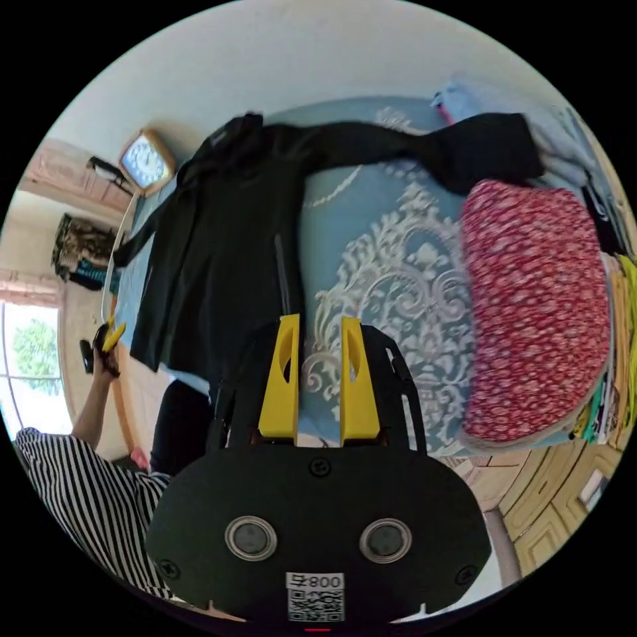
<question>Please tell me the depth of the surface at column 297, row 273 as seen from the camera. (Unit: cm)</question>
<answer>27.9 cm, roughly.</answer>
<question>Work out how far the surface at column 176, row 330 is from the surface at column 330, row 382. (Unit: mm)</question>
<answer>Somewhere around 354 mm.</answer>
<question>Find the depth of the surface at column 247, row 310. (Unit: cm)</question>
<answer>It's about 29.9 cm away.</answer>
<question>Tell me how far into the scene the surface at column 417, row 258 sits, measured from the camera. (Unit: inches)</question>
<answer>Roughly 8.9 in.</answer>
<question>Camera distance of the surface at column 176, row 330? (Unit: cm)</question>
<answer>The camera is 34.2 cm from the surface at column 176, row 330.</answer>
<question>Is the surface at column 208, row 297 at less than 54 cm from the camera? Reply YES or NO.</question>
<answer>YES</answer>
